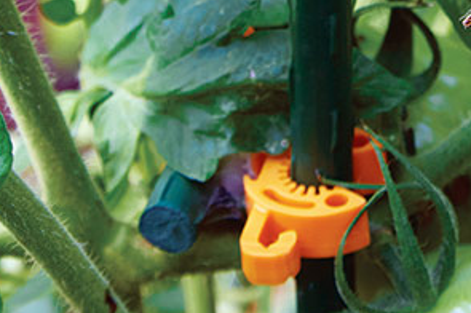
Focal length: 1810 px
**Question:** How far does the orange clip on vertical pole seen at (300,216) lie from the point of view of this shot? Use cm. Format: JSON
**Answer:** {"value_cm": 39.4}

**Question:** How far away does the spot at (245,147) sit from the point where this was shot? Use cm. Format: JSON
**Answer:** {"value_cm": 41.3}

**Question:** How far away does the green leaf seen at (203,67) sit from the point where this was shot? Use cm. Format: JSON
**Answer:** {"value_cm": 41.6}

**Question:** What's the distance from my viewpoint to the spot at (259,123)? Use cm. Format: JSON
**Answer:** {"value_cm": 41.6}

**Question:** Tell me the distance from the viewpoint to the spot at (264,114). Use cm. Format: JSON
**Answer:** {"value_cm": 41.8}

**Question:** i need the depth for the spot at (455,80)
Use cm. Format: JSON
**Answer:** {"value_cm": 46.2}

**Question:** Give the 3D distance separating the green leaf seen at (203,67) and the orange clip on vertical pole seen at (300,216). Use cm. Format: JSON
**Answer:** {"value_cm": 4.4}

